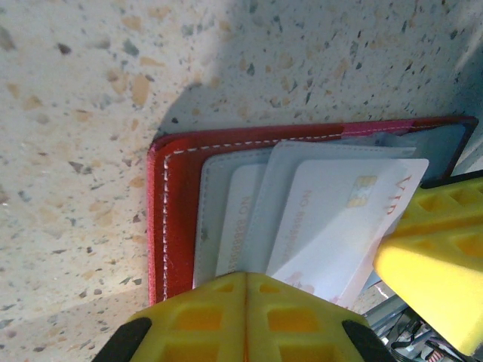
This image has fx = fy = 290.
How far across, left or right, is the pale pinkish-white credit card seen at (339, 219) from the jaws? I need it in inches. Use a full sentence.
Centering the tool tip on the pale pinkish-white credit card seen at (339, 219) calls for a sideways translation of 1.3 inches right.
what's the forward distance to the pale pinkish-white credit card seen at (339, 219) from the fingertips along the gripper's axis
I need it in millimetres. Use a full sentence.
For the fingertips to be even with the pale pinkish-white credit card seen at (339, 219), the arm must advance 16 millimetres.
